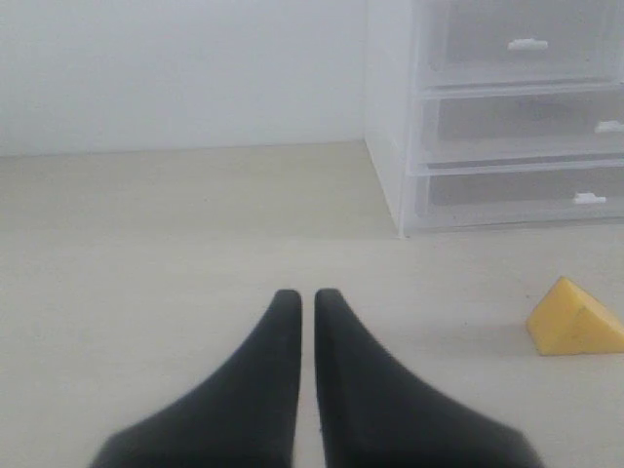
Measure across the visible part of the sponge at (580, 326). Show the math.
Real size ≈ 4.6 cm
Opposite edges: (558, 355), (600, 303)
Size in the image = √((600 - 558)² + (355 - 303)²) = 67 px
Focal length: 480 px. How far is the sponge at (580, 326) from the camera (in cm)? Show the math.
Depth = focal length · real size / size in the image = 480 · 4.6 / 67 = 33.0 cm
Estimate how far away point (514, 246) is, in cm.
46.1
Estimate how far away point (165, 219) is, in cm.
52.7
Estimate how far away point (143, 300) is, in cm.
41.3
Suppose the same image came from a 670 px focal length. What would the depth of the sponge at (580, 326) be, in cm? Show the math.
Depth = focal length · real size / size in the image = 670 · 4.6 / 67 = 46.0 cm
